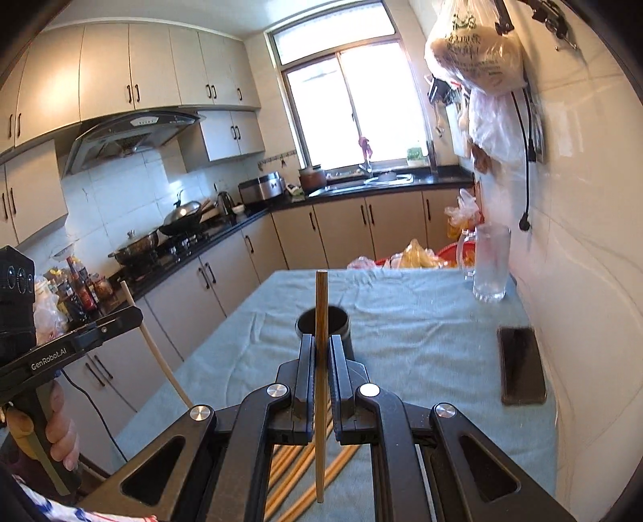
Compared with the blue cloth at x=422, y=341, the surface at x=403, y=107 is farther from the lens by 1.2m.
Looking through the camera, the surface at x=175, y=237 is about 1.4m away.
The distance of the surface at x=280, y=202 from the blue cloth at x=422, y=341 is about 1.7m.
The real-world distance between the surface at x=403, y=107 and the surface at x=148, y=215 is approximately 2.1m.
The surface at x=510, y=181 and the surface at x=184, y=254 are 1.5m apart.
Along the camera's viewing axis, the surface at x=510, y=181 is 0.6m out.
